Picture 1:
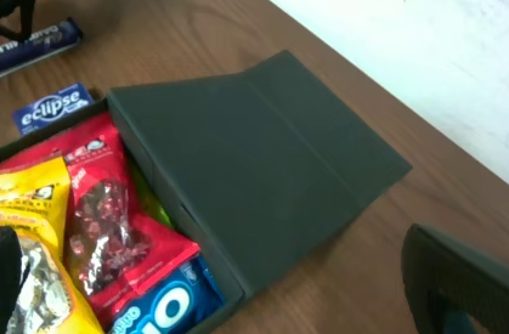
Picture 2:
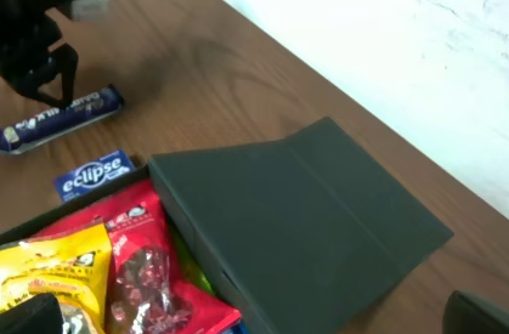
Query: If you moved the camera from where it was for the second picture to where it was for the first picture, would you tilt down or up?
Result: down
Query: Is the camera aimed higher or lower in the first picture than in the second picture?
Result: lower
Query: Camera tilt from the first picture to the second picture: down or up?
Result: up
